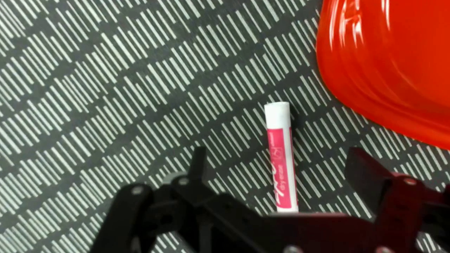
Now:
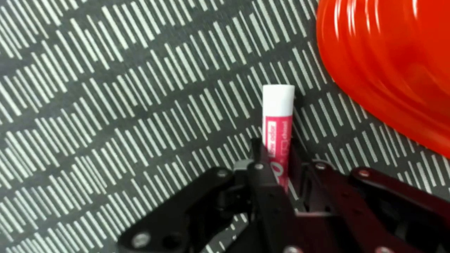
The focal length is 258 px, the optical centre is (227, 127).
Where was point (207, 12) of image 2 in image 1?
[229, 57]
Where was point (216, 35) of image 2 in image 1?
[238, 74]
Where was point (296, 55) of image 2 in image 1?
[303, 81]
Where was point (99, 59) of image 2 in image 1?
[148, 104]
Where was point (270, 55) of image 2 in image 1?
[283, 84]
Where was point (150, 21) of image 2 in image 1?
[185, 70]
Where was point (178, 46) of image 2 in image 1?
[208, 86]
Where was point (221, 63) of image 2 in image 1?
[244, 95]
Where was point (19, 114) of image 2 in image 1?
[89, 155]
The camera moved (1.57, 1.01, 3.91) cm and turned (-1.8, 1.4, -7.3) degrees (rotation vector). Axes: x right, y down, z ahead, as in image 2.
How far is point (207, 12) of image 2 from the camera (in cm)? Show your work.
Match in image 1: (229, 57)
Lens distortion: small
Corrected for the turn = (229, 57) rotated by (1.8, -1.4, 7.3) degrees = (232, 49)
Shift in y = 49 - 12 = 37 px
Pixels from centre = 49 - 127 = -78 px
Depth = (focal length * move down - pixels from centre * move ahead) / shift = (258 * 1.01 - (-78) * 3.91) / 37 = (260.58 - (-304.98)) / 37 = 565.56 / 37 = 15.3 cm
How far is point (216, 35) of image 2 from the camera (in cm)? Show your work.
Match in image 1: (238, 74)
Lens distortion: small
Corrected for the turn = (238, 74) rotated by (1.8, -1.4, 7.3) degrees = (239, 67)
Shift in y = 67 - 35 = 32 px
Pixels from centre = 67 - 127 = -60 px
Depth = (focal length * move down - pixels from centre * move ahead) / shift = (258 * 1.01 - (-60) * 3.91) / 32 = (260.58 - (-234.6)) / 32 = 495.18 / 32 = 15.5 cm
